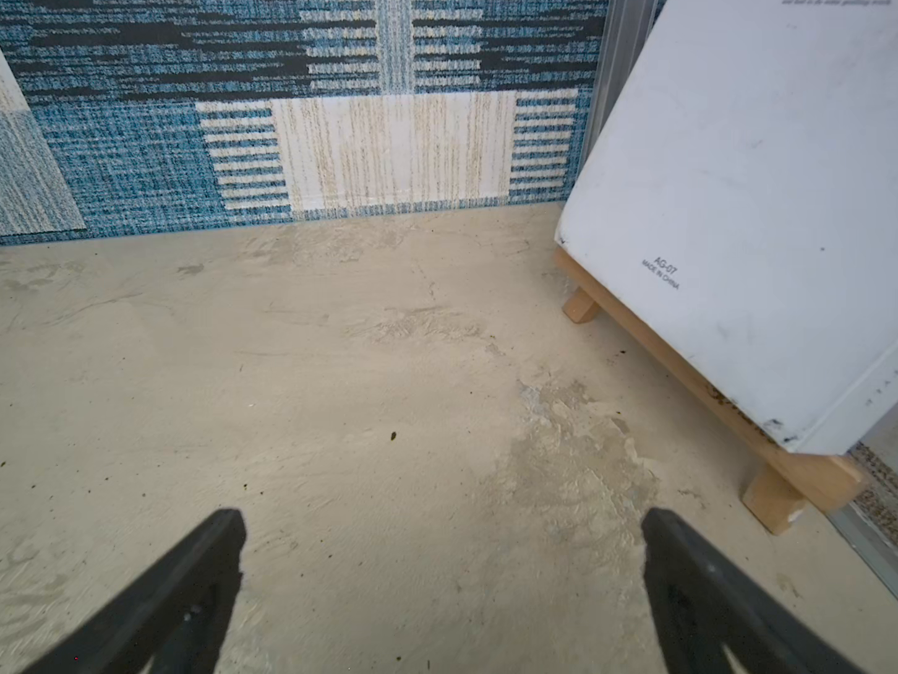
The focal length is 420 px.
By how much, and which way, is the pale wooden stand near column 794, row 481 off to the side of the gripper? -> I'd say 0.148 metres to the right.
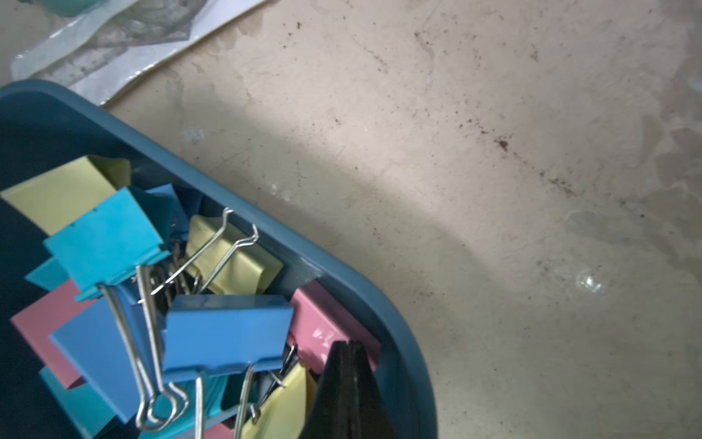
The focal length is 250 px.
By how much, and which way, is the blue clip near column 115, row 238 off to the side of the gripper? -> I'd say 0.109 metres to the left.
